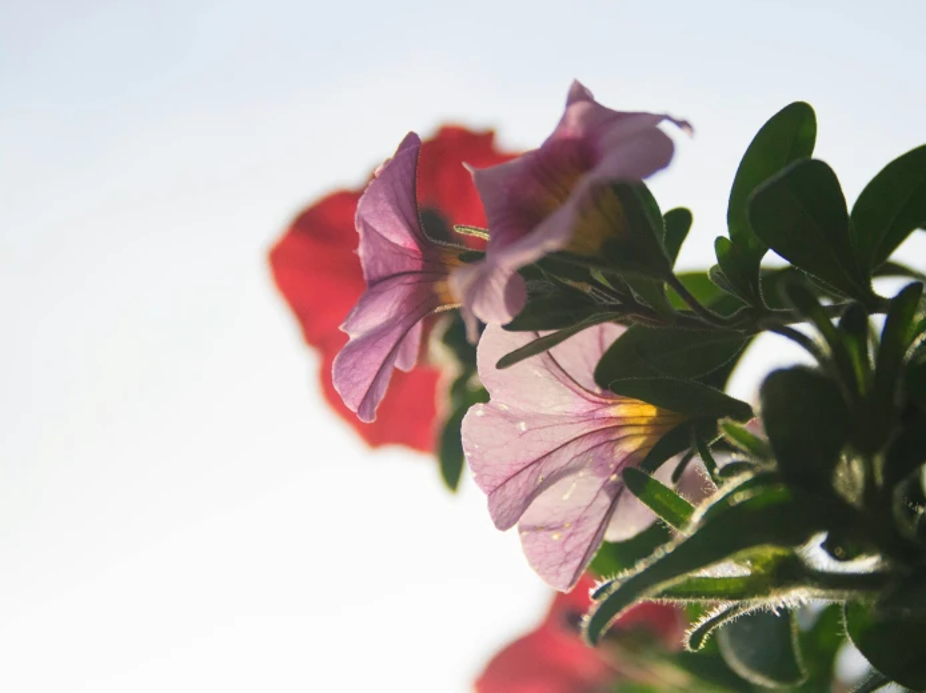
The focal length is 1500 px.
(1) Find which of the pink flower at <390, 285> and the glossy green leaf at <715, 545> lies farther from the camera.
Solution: The pink flower.
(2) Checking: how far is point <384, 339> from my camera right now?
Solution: 158 mm.
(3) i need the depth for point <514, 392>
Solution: 169 mm.
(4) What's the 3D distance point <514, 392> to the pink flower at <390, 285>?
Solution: 20 mm.
